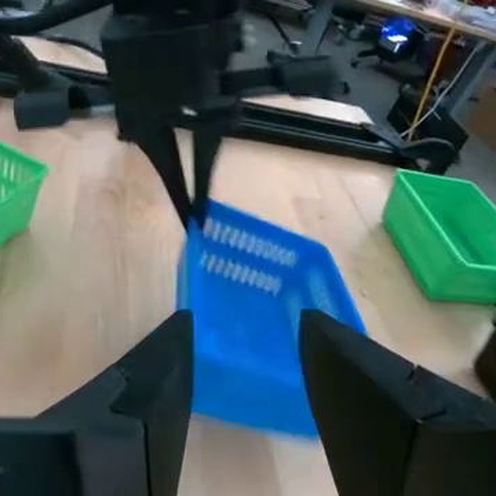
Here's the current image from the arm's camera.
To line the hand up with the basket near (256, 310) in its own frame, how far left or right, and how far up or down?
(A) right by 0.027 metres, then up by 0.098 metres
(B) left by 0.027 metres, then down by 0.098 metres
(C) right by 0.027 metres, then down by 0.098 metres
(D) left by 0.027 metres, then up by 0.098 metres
C
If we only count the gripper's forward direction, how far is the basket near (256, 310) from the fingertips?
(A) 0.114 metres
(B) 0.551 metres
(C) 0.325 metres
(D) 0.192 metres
D
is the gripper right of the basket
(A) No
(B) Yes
A
